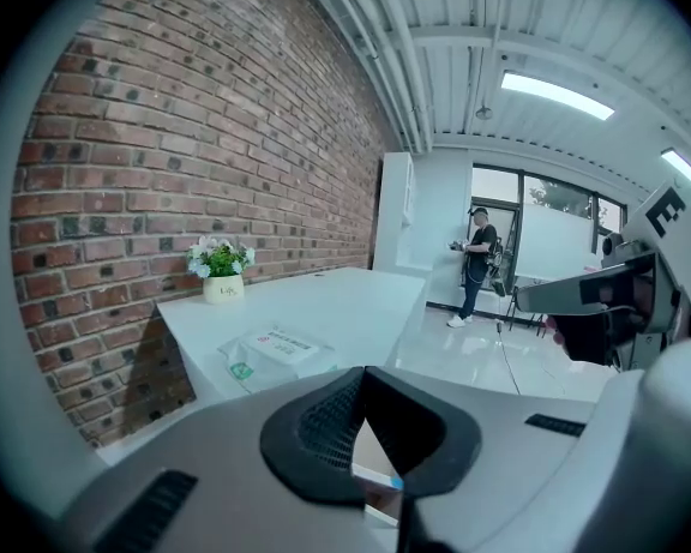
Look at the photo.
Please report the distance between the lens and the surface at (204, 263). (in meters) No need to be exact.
Somewhere near 0.42 meters.
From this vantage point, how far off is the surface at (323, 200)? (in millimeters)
It's about 1043 millimeters away.
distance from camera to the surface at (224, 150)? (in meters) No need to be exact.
It's roughly 0.50 meters from the lens.
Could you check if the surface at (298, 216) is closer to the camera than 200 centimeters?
yes
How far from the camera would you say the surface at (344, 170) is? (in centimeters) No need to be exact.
About 118 centimeters from the camera.
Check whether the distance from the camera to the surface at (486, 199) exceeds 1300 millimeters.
yes
